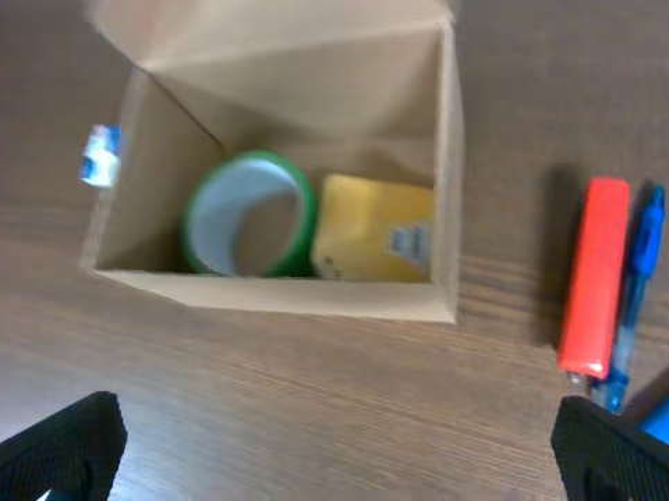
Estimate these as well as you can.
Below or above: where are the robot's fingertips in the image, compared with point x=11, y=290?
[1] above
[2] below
2
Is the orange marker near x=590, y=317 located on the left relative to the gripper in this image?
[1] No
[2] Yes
1
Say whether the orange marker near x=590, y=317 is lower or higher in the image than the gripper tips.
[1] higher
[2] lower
1
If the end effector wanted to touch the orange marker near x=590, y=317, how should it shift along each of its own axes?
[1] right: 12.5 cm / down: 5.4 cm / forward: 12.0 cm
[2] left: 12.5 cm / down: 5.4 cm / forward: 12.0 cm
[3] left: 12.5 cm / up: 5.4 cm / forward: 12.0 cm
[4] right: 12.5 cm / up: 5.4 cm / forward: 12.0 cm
1
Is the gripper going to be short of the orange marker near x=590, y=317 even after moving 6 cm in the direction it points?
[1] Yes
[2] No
1
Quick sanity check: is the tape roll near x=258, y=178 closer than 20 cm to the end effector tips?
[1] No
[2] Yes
1
